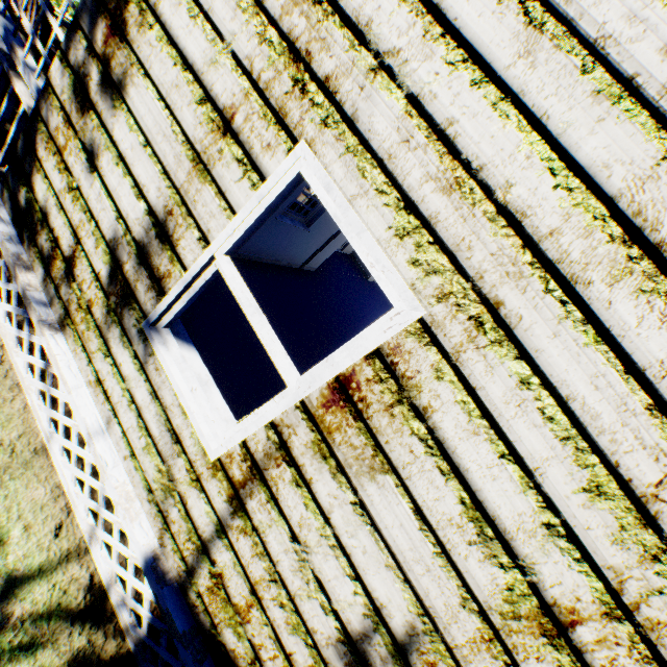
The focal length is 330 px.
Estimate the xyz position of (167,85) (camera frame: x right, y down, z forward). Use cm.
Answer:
(-100, -149, 201)

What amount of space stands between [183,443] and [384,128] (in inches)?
84.7

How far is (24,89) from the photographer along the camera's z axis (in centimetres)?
288

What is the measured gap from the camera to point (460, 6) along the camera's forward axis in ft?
4.25

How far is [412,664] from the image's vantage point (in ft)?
5.27

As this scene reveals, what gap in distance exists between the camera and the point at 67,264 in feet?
8.63

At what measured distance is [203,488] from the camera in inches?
84.6

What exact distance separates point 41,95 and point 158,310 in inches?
82.4

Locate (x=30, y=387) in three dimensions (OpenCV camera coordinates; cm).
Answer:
(-293, 52, 322)

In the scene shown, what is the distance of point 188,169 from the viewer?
6.52 ft

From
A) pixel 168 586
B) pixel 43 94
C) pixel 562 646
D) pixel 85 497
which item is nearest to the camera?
pixel 562 646

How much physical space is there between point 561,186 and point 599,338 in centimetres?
56

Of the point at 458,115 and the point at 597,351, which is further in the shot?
the point at 458,115

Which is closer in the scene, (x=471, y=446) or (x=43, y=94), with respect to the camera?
(x=471, y=446)

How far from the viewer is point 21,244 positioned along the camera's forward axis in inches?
115

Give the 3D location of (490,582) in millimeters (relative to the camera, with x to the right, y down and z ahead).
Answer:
(667, 1057, 1418)

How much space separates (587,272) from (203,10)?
7.70 feet

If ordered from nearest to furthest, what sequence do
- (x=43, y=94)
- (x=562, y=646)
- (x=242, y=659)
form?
(x=562, y=646) < (x=242, y=659) < (x=43, y=94)

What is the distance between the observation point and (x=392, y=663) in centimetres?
165

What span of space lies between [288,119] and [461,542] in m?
2.14

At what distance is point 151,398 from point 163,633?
1.91 m

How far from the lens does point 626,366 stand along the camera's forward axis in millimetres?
1161

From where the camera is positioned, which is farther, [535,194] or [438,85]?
[438,85]
